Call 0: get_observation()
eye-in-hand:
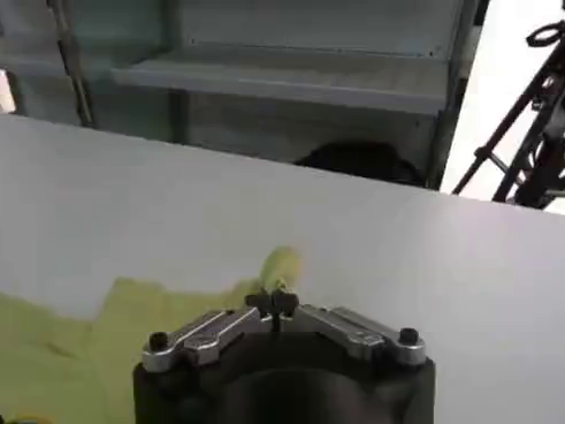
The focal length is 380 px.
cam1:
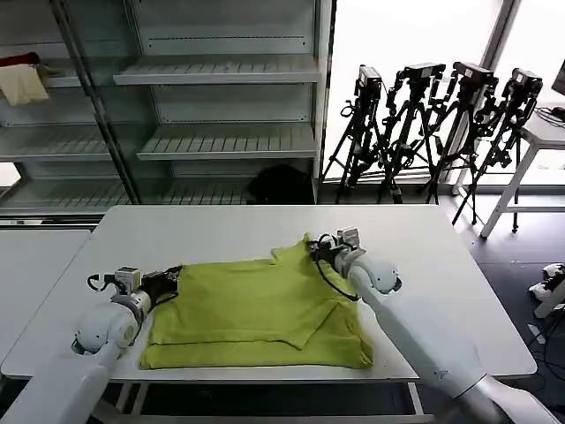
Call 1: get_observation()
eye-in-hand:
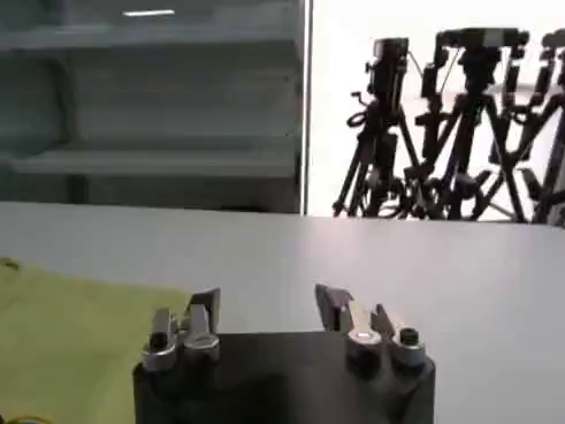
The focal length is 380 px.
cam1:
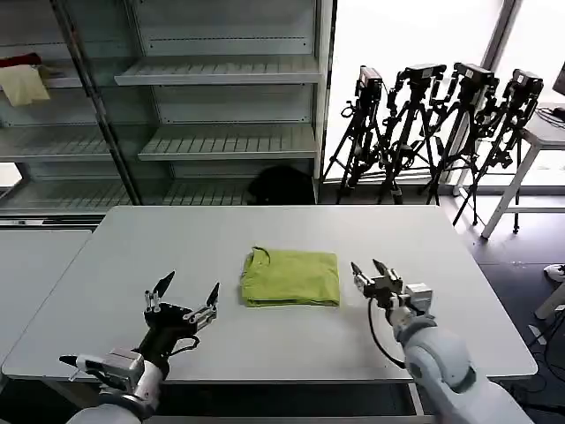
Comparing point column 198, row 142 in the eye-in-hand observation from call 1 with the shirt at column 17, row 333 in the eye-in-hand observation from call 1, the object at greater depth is point column 198, row 142 in the eye-in-hand observation from call 1.
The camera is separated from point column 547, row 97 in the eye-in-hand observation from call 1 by 1.255 meters.
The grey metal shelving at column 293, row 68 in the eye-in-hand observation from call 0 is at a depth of 1.039 meters.
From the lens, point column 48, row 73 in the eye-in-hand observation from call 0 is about 1.181 meters away.
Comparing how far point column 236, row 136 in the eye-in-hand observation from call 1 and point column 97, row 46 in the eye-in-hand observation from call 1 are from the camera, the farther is point column 236, row 136 in the eye-in-hand observation from call 1.
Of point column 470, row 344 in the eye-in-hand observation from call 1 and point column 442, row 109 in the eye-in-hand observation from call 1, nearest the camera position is point column 470, row 344 in the eye-in-hand observation from call 1.
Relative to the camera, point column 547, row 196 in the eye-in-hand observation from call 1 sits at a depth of 1.164 meters.
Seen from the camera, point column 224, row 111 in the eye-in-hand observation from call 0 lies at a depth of 1.374 meters.
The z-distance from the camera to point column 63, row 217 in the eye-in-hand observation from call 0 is 0.333 meters.
